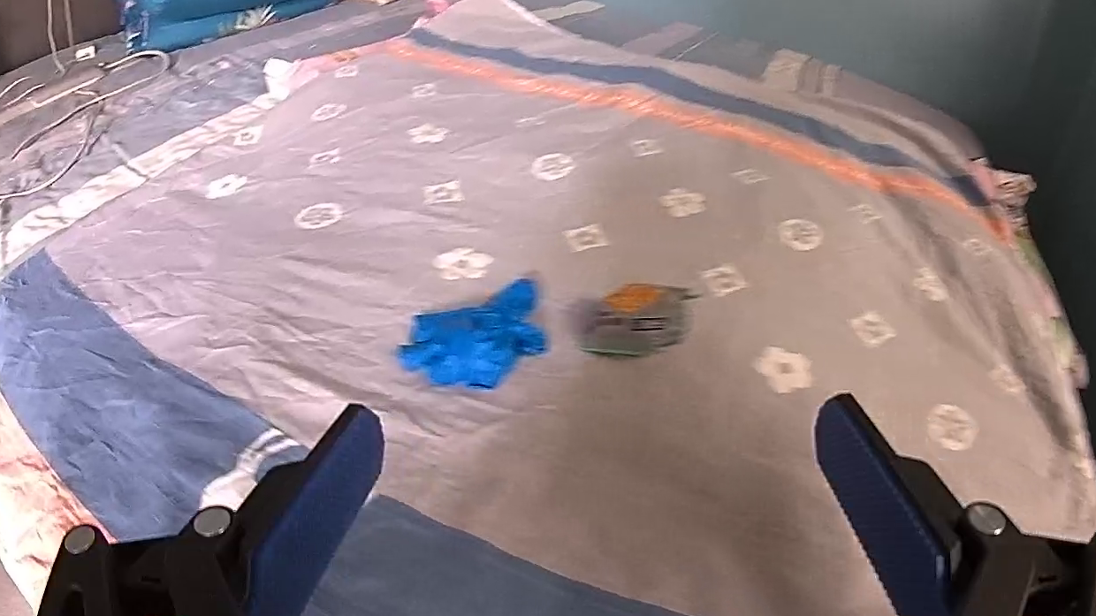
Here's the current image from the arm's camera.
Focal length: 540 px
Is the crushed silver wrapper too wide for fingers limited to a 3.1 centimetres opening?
yes
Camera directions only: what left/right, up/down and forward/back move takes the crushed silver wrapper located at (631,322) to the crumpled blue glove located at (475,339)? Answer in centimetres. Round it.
left: 10 centimetres, then down: 1 centimetre, then back: 4 centimetres
